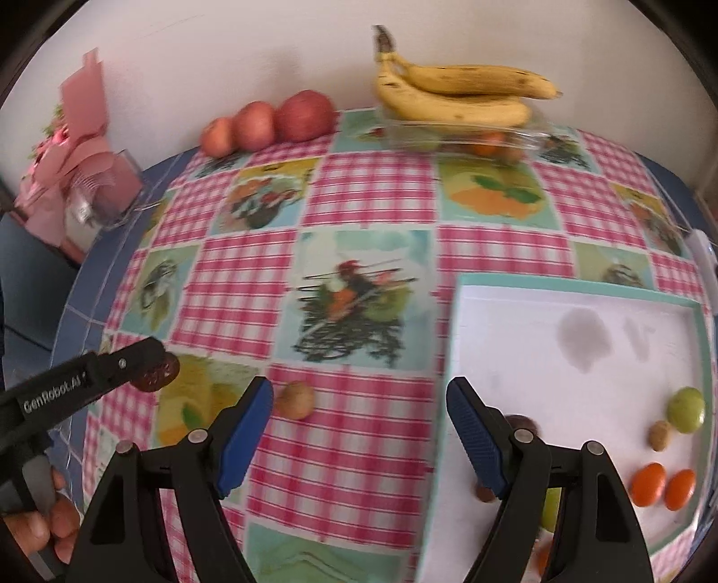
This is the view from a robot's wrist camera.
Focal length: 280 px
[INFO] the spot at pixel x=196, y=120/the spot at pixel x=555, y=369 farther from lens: The spot at pixel x=196, y=120
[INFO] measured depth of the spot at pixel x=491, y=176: 22.7 cm
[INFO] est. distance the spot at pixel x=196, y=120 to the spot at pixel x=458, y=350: 55.4 cm
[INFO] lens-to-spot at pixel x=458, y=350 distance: 17.1 cm
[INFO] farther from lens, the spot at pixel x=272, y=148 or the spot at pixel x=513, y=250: The spot at pixel x=272, y=148
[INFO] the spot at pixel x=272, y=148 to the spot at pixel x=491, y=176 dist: 28.9 cm
